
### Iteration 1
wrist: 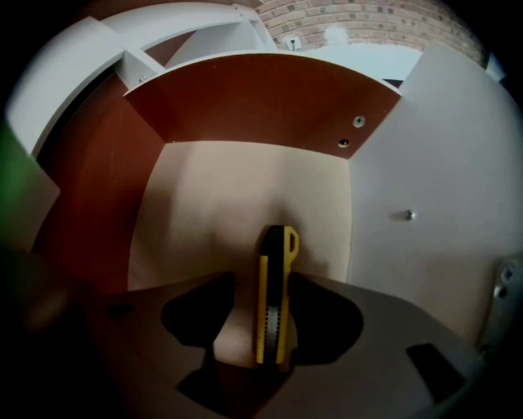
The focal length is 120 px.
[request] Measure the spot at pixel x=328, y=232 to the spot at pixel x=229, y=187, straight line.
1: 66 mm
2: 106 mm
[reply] 2: 106 mm
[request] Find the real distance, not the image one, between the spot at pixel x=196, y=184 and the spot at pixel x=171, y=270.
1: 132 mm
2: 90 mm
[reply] 2: 90 mm

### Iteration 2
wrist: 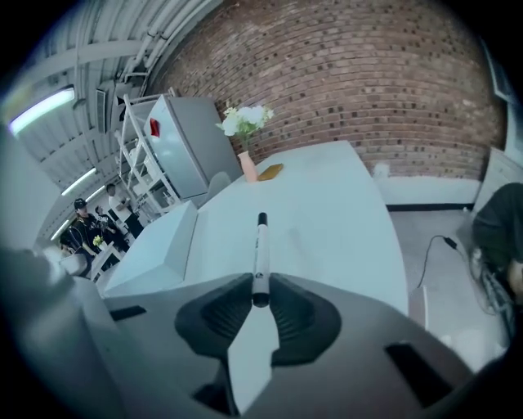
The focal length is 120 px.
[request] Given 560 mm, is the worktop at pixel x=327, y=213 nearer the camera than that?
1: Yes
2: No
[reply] 1: Yes
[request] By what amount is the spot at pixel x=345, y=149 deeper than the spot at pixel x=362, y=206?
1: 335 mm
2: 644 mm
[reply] 1: 335 mm
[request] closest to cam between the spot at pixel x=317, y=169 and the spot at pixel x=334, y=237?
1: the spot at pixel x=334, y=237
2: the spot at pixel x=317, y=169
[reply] 1: the spot at pixel x=334, y=237

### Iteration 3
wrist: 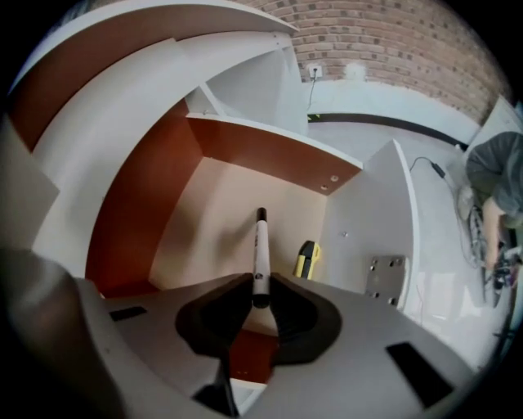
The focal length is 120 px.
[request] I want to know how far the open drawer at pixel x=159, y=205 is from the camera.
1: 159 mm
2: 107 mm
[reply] 1: 159 mm
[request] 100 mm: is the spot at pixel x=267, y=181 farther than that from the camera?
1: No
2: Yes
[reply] 2: Yes

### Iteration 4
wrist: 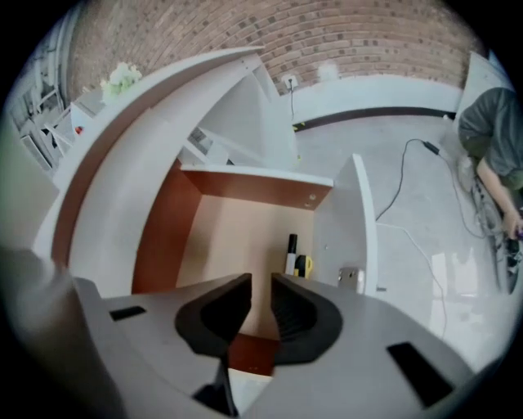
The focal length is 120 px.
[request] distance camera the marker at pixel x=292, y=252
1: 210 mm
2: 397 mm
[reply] 1: 210 mm
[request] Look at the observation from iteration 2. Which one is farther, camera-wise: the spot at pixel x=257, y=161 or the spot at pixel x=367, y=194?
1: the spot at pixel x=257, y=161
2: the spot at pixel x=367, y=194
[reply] 1: the spot at pixel x=257, y=161
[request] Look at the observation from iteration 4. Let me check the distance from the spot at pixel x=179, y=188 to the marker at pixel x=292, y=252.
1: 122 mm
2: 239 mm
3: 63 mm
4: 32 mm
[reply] 2: 239 mm
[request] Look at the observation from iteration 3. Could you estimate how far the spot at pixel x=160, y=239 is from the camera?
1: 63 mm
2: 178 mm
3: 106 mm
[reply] 2: 178 mm
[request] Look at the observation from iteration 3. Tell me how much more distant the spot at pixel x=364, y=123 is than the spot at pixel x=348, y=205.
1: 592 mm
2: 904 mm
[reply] 1: 592 mm
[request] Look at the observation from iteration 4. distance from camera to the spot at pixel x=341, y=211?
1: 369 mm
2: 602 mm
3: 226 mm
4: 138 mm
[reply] 4: 138 mm
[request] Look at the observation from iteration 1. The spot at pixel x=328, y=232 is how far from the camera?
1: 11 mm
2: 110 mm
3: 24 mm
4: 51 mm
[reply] 2: 110 mm
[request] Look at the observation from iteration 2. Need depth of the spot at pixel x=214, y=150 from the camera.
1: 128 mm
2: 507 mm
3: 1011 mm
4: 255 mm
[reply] 3: 1011 mm
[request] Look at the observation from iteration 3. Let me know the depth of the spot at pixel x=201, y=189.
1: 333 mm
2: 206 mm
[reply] 2: 206 mm
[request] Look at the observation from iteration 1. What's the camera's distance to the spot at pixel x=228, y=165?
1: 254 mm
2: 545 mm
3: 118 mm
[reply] 3: 118 mm
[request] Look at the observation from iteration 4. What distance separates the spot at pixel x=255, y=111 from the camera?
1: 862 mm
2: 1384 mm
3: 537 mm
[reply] 3: 537 mm
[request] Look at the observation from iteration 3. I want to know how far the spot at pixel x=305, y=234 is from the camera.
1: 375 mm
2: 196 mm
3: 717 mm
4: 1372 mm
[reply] 2: 196 mm
